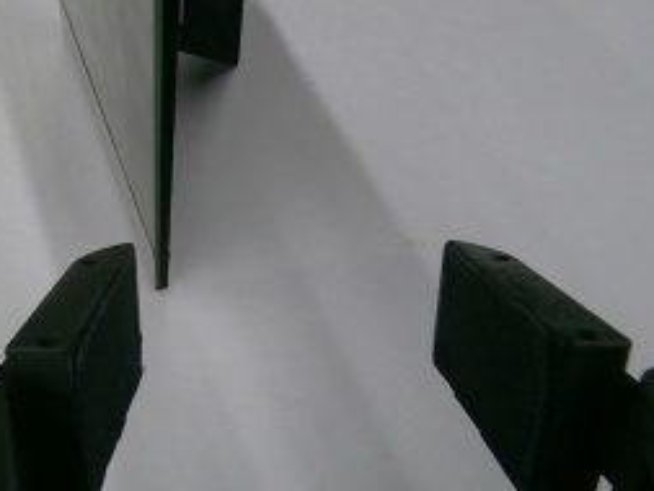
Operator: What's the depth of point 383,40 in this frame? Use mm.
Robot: 277
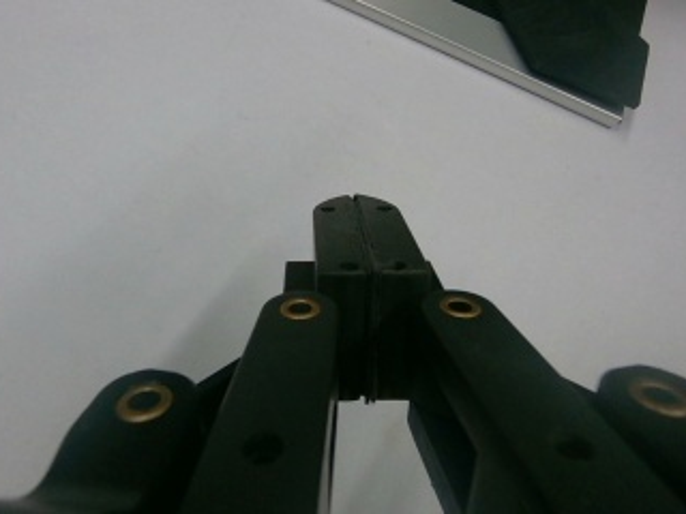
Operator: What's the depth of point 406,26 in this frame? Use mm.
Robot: 219
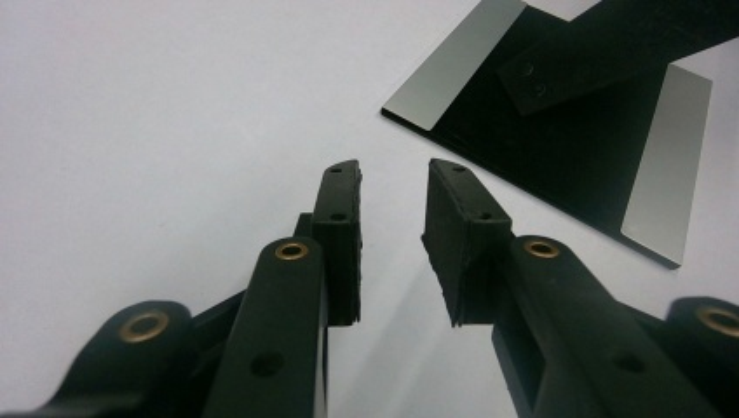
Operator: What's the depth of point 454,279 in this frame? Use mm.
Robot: 89
